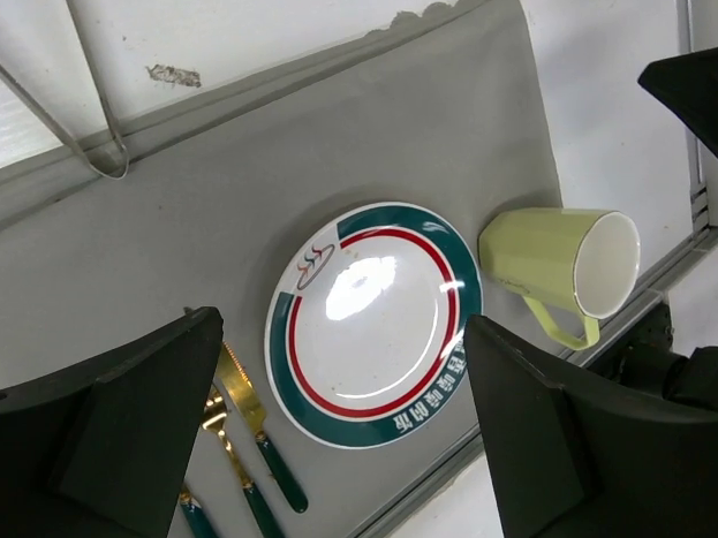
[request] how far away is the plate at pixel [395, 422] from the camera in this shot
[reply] Around 38.9cm.
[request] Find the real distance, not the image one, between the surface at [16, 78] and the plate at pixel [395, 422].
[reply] Around 35.2cm, point to point.
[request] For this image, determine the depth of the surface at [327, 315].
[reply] About 34.9cm.
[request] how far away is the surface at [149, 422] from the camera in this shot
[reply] Close to 10.3cm.
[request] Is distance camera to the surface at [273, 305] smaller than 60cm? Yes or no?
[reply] Yes.
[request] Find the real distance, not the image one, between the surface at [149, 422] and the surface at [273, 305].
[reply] roughly 20.5cm
